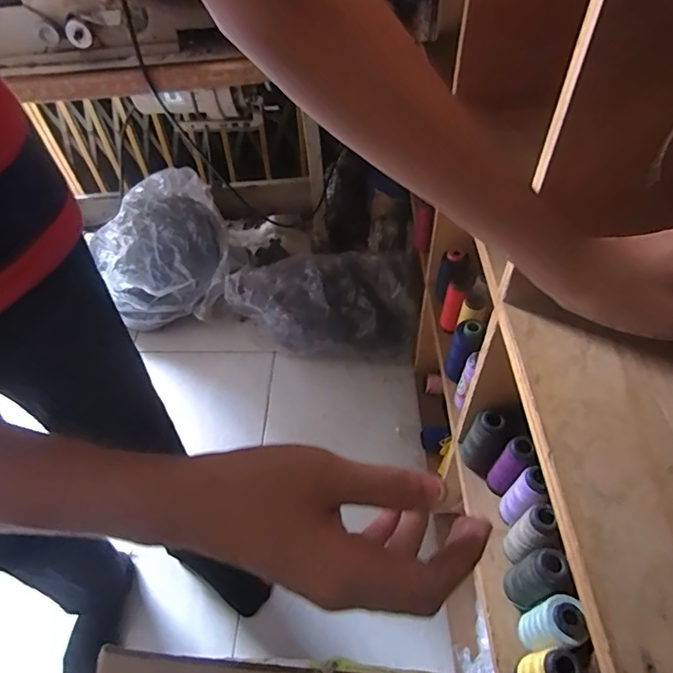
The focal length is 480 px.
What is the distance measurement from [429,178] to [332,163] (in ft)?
3.724

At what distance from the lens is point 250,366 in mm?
1251

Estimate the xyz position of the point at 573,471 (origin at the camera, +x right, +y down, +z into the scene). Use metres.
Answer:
(0.183, 0.104, 0.369)

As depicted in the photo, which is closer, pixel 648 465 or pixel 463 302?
pixel 648 465

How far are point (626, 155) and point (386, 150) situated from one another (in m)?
0.198

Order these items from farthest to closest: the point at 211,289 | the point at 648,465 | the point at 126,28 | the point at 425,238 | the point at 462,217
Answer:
the point at 211,289 → the point at 425,238 → the point at 126,28 → the point at 648,465 → the point at 462,217

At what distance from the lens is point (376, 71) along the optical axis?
0.911 ft

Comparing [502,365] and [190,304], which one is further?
[190,304]

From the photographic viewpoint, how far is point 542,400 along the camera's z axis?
41.0 centimetres

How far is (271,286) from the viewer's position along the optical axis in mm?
1199

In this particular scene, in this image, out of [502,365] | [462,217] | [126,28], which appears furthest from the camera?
[126,28]

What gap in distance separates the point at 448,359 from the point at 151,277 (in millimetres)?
716

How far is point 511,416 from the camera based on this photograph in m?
0.602

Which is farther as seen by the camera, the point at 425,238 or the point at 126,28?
the point at 425,238

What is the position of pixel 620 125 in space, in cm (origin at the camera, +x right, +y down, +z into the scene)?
(20.6, -15.3, 34.8)

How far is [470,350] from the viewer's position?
0.711 m

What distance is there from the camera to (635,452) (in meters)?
0.379

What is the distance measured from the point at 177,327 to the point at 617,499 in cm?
116.1

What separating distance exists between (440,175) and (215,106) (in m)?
0.957

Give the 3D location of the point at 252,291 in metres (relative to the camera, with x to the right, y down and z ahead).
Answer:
(-0.209, -0.111, 1.186)

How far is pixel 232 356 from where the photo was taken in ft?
4.144

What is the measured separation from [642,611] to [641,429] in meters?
0.140

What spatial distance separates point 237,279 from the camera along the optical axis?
1.195 meters
